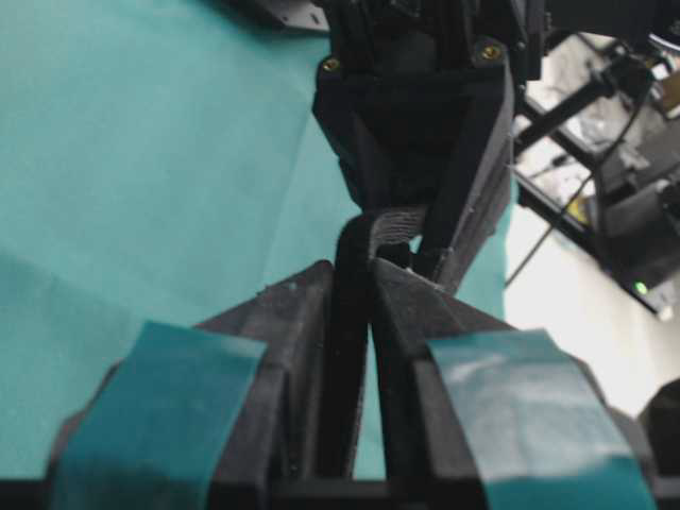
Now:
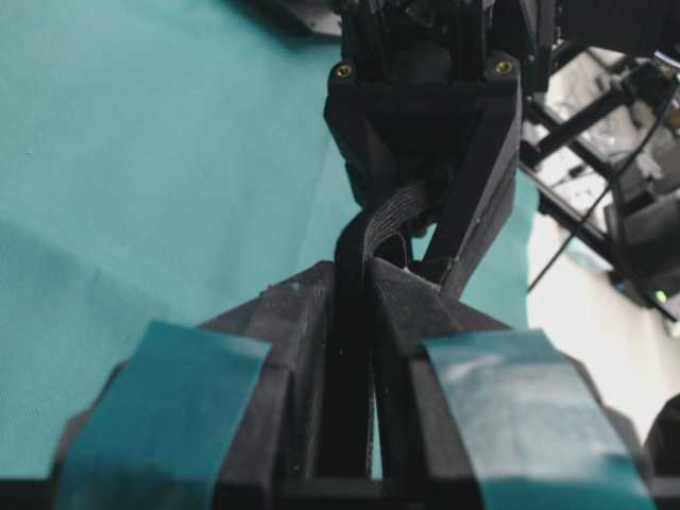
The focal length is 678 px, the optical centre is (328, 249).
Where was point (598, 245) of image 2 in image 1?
[578, 237]
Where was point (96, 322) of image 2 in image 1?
[54, 331]
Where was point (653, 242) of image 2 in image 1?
[634, 234]
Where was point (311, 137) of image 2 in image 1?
[283, 134]
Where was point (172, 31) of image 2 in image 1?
[139, 28]
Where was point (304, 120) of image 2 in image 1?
[276, 117]
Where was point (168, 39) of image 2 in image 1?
[134, 37]
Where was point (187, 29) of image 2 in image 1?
[155, 26]
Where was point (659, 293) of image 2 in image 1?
[639, 285]
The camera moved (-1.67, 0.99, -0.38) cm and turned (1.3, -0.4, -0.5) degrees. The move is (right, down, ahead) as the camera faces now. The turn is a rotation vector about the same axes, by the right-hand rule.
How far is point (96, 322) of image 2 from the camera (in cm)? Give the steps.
In image 1: (54, 331)
Lens distortion: small
Corrected for the turn = (54, 331) rotated by (-1.3, 0.4, 0.5) degrees = (58, 344)
Disparity in x = 58 - 96 = -38 px
Pixels from centre = 58 - 328 = -270 px
Depth = (focal length * move right - pixels from centre * move ahead) / disparity = (678 * (-1.67) - (-270) * (-0.38)) / (-38) = (-1132.26 - 102.6) / (-38) = -1234.86 / (-38) = 32.5 cm
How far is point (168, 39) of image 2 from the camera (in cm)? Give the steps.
In image 1: (134, 37)
Lens distortion: small
Corrected for the turn = (134, 37) rotated by (-1.3, 0.4, 0.5) degrees = (142, 53)
Disparity in x = 142 - 168 = -26 px
Pixels from centre = 142 - 328 = -186 px
Depth = (focal length * move right - pixels from centre * move ahead) / disparity = (678 * (-1.67) - (-186) * (-0.38)) / (-26) = (-1132.26 - 70.68) / (-26) = -1202.94 / (-26) = 46.3 cm
